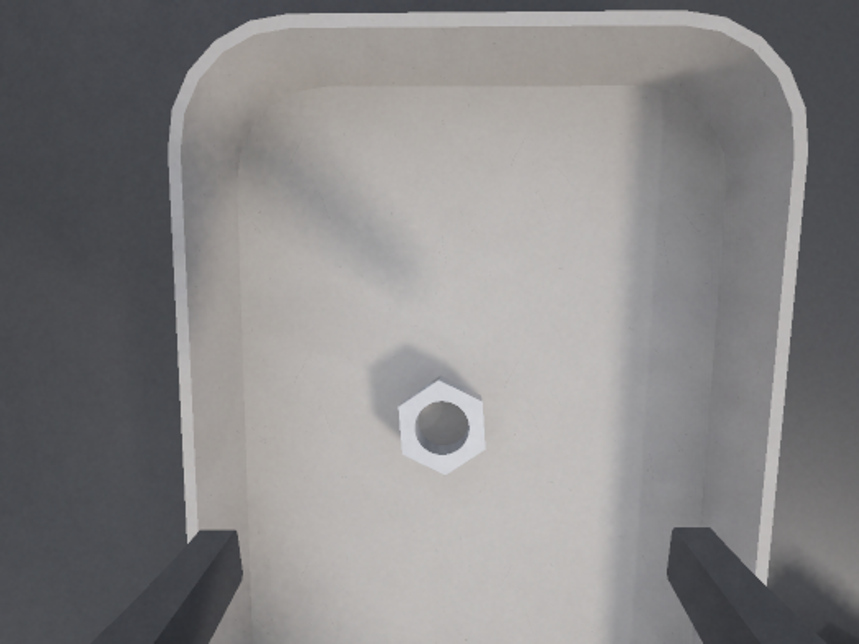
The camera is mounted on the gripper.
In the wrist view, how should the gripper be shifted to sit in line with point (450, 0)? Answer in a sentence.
Move 0.1 centimetres left and 12.5 centimetres up.

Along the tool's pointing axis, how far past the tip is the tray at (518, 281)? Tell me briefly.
Approx. 8.5 centimetres.

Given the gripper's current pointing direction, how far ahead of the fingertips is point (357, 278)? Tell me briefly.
8.6 centimetres along the approach axis.

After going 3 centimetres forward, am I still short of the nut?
Yes

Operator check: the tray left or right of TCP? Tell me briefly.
Right, no doubt.

